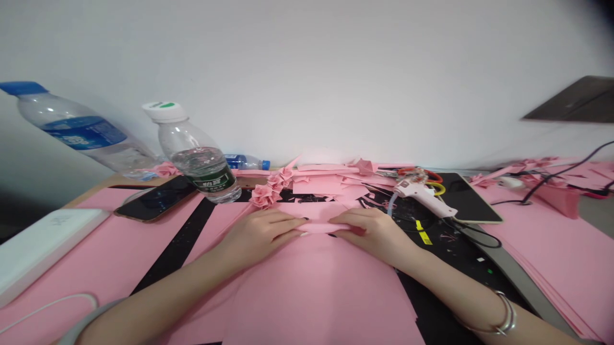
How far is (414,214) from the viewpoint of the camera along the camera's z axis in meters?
0.314

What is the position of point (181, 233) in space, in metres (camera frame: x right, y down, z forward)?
(-0.209, 0.136, 0.253)

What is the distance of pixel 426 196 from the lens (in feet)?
0.985

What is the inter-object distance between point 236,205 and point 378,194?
31.0cm

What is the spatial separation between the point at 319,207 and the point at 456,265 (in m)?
0.246

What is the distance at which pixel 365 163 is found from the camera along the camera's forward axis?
0.334 meters

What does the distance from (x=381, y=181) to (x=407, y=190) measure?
66mm

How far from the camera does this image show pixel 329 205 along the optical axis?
0.313m

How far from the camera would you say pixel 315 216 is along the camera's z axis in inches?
11.48

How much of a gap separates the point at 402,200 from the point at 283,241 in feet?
0.930

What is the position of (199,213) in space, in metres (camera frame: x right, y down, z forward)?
(-0.203, 0.101, 0.285)

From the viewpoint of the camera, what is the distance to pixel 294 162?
34.3 centimetres

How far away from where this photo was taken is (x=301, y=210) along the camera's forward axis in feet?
0.986

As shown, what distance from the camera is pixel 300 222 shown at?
9.42 inches

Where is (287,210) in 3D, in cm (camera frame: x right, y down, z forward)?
(-3.8, 10.0, 29.9)

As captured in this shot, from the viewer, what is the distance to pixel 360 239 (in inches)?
8.57

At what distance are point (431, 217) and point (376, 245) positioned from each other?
19.3 centimetres

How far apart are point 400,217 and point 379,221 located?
5.56 inches
